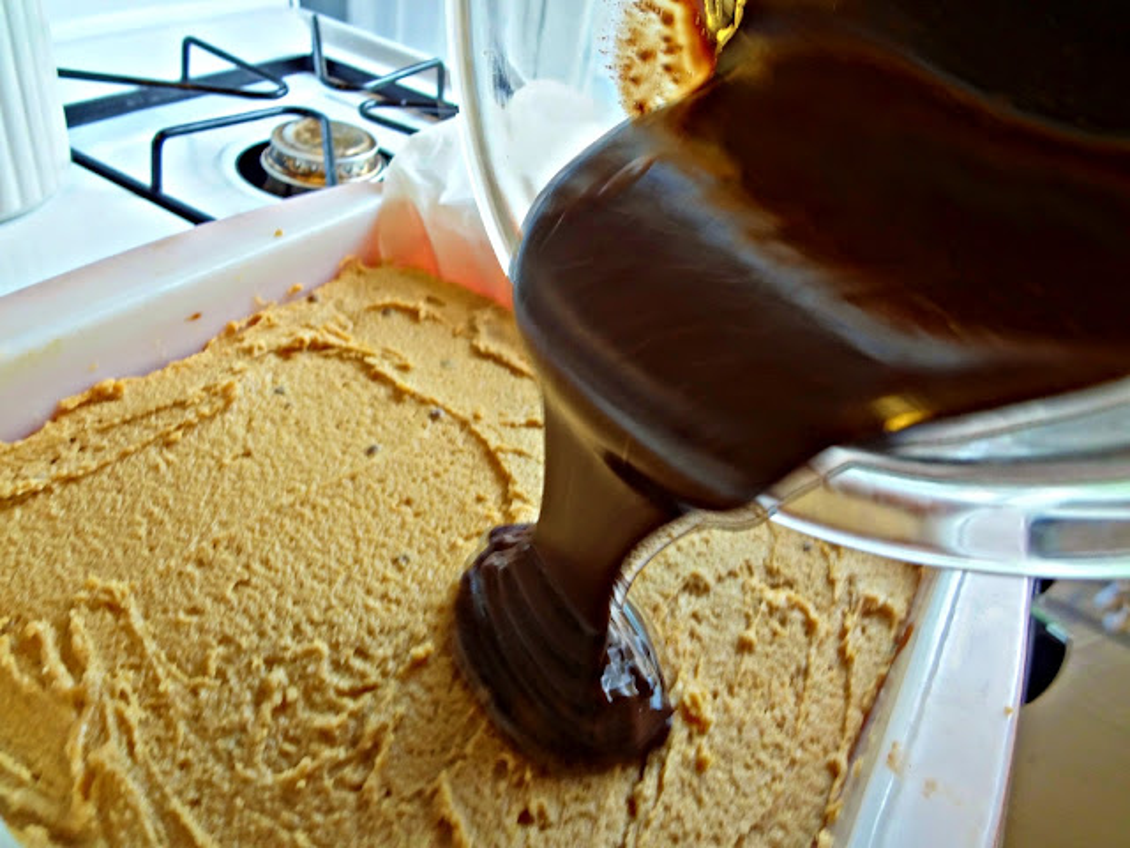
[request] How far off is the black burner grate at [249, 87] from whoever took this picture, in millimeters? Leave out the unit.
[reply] 901
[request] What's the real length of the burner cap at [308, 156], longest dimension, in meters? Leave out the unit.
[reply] 0.074
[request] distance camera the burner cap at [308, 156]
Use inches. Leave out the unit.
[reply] 32.0
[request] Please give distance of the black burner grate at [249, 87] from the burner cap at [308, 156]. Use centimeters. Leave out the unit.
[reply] 12.3
